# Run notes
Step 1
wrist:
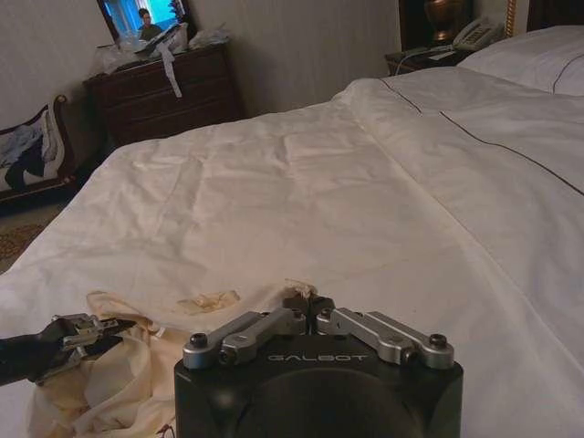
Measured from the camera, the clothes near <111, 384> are 16.9 in away.
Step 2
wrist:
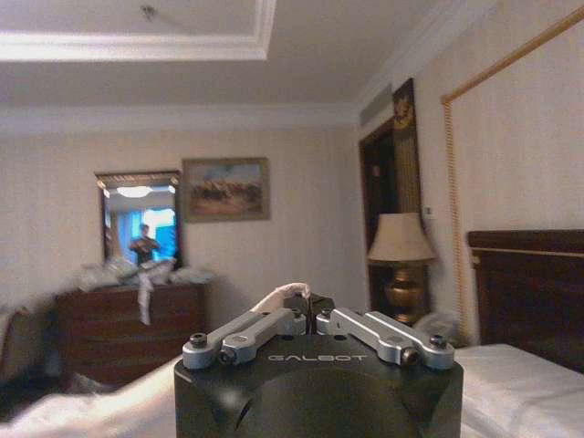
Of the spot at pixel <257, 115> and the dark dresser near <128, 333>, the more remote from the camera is the spot at pixel <257, 115>.
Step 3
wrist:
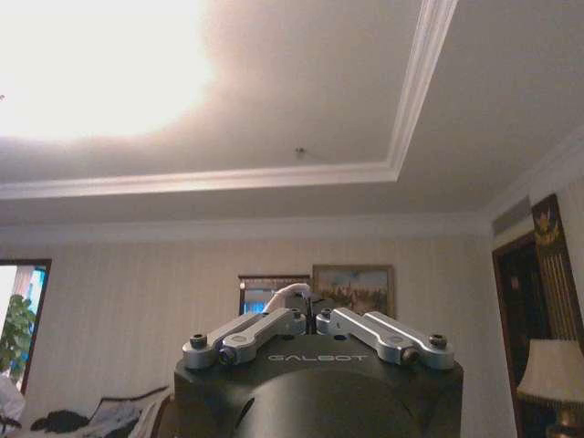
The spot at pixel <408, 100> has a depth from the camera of 78.0 in.
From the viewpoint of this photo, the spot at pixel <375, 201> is 132.7 in away.
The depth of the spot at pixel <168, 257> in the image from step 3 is 159.5 in.
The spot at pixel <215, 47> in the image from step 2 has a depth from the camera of 99.3 in.
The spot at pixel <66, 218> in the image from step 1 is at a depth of 43.0 in.
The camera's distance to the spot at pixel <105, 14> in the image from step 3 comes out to 59.3 in.
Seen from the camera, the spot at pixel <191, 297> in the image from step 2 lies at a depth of 116.0 in.
